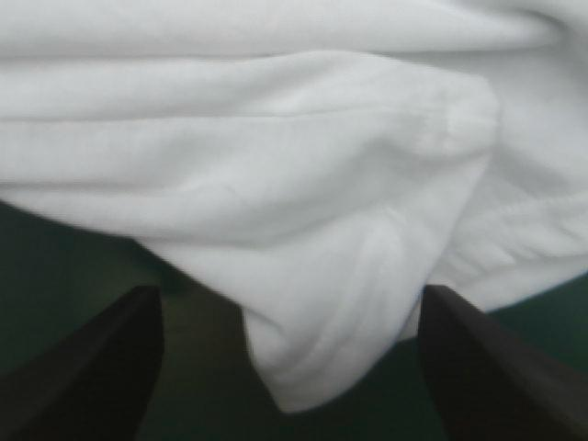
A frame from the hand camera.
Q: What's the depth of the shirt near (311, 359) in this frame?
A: It's about 5.4 in away.
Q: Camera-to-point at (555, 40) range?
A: Depth: 5.2 in.
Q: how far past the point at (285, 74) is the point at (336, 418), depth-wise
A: 1.0 in.
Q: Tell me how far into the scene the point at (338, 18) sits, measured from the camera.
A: Somewhere near 4.9 in.
